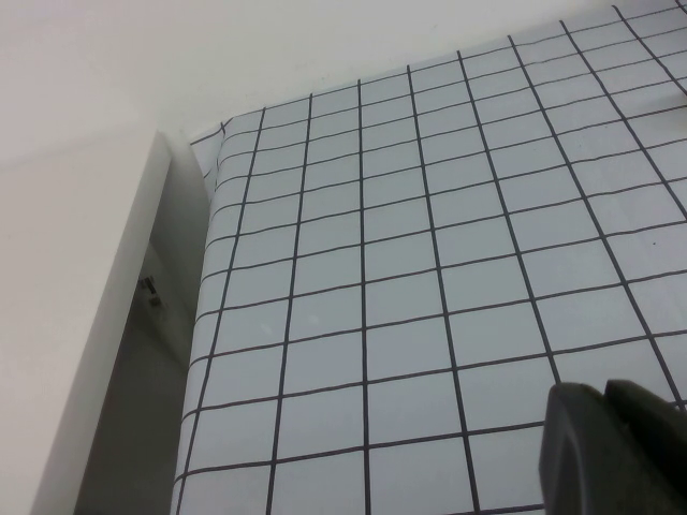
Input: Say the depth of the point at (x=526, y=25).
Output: 61.1 centimeters
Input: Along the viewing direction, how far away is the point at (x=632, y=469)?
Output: 8.3 centimeters
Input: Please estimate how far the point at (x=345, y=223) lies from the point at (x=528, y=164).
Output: 13.2 centimeters
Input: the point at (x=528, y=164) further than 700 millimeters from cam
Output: no
